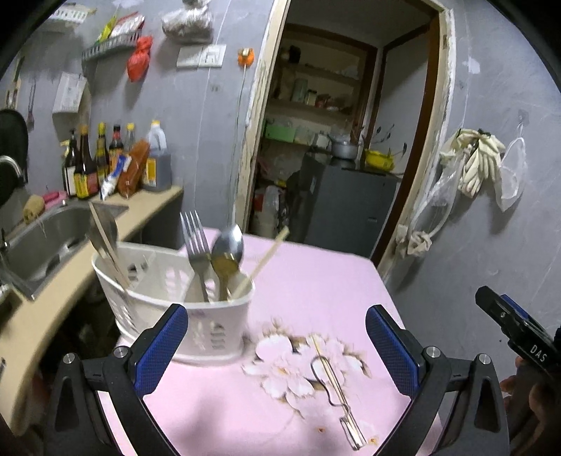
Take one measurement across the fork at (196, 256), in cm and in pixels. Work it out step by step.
Actual size: about 2.4 cm
Opposite edges: (188, 258), (210, 253)
Size in the image = sqrt((210 - 188)^2 + (258 - 253)^2) = 23 px
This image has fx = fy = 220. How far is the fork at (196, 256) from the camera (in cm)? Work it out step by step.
Depth = focal length * actual size / size in the image = 220 * 2.4 / 23 = 23.0 cm
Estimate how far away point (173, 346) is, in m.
0.08
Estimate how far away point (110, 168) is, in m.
0.61
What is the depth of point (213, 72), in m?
0.53
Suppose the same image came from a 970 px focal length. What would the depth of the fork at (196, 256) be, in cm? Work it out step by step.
Depth = focal length * actual size / size in the image = 970 * 2.4 / 23 = 101.2 cm
